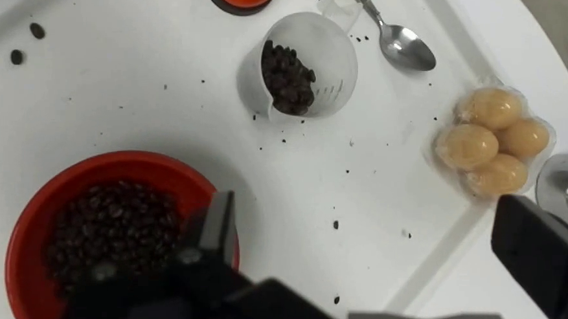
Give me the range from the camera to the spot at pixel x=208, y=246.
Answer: It's 12.2cm away.
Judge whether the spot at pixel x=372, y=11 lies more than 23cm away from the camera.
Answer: Yes
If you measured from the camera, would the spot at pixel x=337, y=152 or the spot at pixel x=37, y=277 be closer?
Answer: The spot at pixel x=37, y=277 is closer to the camera.
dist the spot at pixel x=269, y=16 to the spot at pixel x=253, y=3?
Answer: Around 3.4cm.
